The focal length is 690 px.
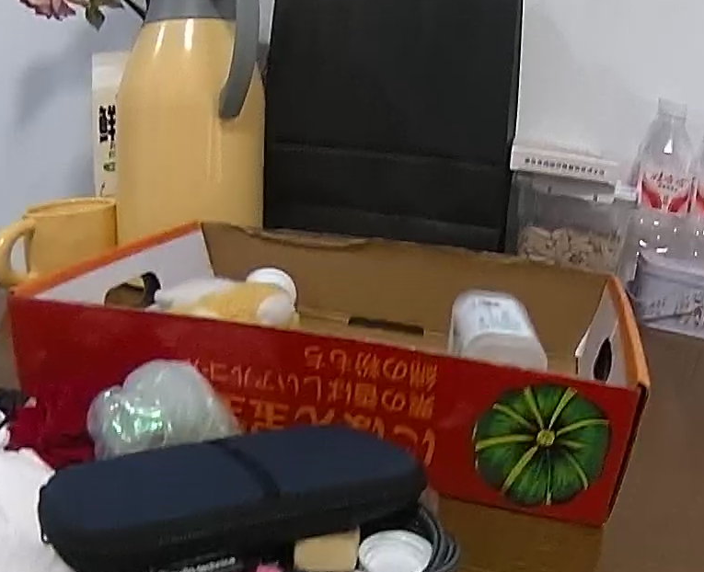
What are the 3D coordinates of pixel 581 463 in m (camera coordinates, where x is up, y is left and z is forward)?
(-0.073, -0.099, 0.277)

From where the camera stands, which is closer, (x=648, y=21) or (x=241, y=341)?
(x=241, y=341)

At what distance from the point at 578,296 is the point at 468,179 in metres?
0.215

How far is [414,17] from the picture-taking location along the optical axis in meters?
0.648

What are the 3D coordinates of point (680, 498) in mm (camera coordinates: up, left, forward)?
(-102, -172, 314)

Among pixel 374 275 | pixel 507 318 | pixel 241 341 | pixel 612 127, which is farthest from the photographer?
pixel 612 127

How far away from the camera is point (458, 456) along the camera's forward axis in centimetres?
29.4

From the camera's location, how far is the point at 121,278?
451 mm

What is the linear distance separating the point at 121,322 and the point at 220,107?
11.97 inches

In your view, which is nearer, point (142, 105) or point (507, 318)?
point (507, 318)

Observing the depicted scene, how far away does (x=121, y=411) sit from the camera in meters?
0.274

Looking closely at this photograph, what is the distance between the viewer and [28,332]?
1.145ft

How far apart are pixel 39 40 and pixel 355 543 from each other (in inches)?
36.64

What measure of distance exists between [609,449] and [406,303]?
0.267 m

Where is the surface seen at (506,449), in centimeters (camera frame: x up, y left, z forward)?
(-6.9, -6.7, 28.6)

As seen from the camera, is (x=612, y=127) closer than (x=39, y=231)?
No

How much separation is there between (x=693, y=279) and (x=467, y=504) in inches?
16.40

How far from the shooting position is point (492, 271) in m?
0.498

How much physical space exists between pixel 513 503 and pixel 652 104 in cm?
57.1

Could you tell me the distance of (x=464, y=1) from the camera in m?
0.623

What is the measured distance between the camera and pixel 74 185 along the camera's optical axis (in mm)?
930

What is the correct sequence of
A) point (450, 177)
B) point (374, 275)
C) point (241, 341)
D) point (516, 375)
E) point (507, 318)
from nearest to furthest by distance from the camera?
point (516, 375), point (241, 341), point (507, 318), point (374, 275), point (450, 177)

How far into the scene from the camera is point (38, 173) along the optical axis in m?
0.945
